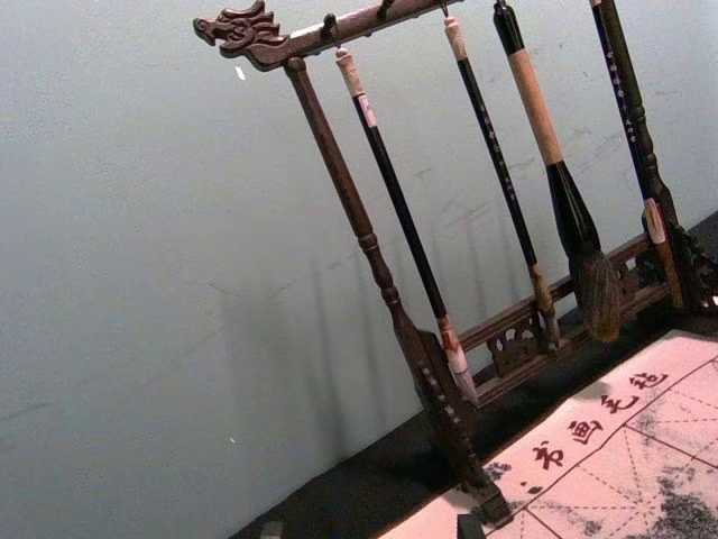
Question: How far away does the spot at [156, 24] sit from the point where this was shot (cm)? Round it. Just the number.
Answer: 32

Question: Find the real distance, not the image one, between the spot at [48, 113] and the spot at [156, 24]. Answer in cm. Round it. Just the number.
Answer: 10

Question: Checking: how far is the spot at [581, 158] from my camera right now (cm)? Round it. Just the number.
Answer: 44

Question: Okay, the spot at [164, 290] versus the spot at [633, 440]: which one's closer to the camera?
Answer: spot at [633, 440]

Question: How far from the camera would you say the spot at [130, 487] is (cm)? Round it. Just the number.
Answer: 35

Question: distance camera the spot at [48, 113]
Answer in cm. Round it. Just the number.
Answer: 31

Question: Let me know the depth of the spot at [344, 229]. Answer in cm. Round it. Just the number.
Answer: 38

